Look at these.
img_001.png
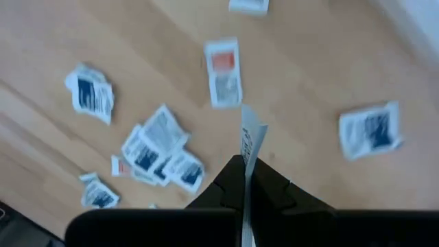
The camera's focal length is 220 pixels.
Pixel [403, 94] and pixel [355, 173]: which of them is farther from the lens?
pixel [355, 173]

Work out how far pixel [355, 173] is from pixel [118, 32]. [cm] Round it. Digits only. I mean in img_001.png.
28

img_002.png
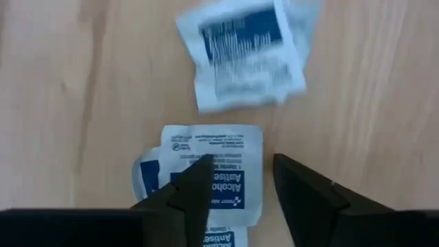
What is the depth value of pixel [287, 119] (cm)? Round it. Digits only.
10

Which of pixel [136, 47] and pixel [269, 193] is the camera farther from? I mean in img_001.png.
pixel [136, 47]

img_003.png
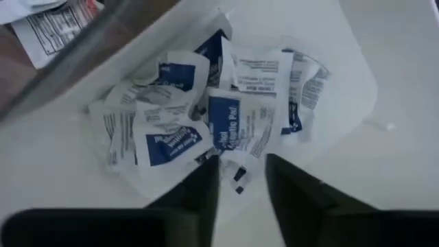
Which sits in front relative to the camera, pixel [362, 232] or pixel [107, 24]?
pixel [362, 232]

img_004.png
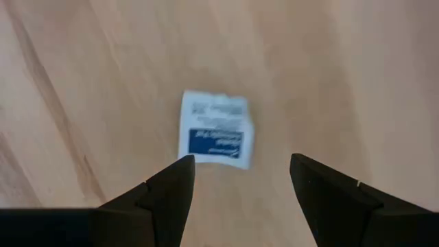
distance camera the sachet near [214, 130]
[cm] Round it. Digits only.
15

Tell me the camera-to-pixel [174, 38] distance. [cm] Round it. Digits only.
14

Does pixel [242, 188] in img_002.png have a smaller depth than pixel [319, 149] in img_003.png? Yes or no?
Yes

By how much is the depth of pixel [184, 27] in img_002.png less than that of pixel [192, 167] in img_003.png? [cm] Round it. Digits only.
3

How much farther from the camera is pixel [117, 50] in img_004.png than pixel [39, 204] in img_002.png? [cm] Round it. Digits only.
4

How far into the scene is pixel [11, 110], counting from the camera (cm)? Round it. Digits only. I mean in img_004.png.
15

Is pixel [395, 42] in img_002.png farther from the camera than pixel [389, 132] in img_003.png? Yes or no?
No

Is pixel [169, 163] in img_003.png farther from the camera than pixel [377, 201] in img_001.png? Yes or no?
No

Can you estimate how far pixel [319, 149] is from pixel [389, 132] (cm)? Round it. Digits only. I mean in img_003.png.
6

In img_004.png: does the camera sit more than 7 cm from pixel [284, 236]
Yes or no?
Yes

